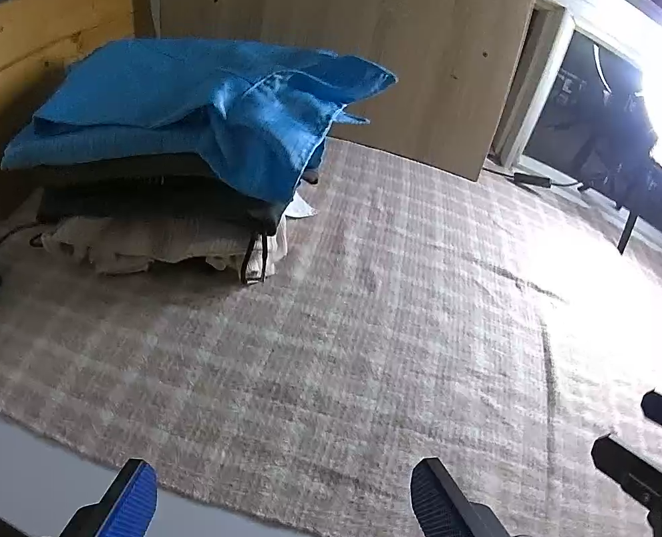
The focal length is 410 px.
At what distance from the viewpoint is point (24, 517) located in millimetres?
191

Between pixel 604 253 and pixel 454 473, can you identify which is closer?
pixel 454 473

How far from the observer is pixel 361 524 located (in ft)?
0.80

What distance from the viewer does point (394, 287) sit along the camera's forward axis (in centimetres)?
41.7

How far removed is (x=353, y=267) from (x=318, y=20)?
403 mm

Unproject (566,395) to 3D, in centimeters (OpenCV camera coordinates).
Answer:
(25.0, 11.8, 36.3)

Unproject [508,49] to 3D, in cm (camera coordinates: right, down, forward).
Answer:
(27.4, -34.8, 52.5)

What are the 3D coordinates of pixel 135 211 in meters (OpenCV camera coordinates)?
(-0.169, -0.056, 0.334)

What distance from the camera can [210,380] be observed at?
305 mm

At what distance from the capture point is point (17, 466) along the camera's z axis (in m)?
0.22

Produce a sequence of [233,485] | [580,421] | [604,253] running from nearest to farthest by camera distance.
[233,485], [580,421], [604,253]

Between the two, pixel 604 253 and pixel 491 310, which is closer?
pixel 491 310

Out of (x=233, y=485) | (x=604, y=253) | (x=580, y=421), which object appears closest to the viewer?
(x=233, y=485)

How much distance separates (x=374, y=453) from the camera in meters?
0.28

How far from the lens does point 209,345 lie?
0.33 meters

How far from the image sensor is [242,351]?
32.9 cm

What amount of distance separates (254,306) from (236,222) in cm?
7.9

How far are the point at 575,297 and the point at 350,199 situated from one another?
327mm

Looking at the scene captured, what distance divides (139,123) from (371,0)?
16.74 inches

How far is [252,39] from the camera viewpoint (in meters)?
0.58

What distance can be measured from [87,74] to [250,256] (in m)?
0.27

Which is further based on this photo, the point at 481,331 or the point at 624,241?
the point at 624,241

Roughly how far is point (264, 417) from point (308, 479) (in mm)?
59
